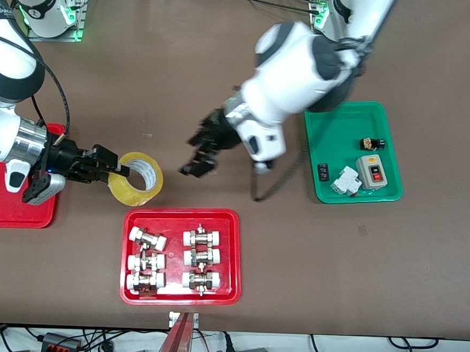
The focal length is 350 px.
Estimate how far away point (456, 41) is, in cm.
125.9
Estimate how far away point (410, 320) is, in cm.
96.6
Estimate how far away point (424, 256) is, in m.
1.02
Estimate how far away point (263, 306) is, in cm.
97.9
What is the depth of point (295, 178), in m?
1.10
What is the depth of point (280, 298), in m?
0.99
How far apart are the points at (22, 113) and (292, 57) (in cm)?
98.1
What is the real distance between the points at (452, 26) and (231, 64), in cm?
83.4
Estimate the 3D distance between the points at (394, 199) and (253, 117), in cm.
74.2
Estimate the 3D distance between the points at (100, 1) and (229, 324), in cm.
119.4
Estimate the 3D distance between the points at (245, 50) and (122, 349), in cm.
102.6
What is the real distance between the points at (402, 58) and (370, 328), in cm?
90.3
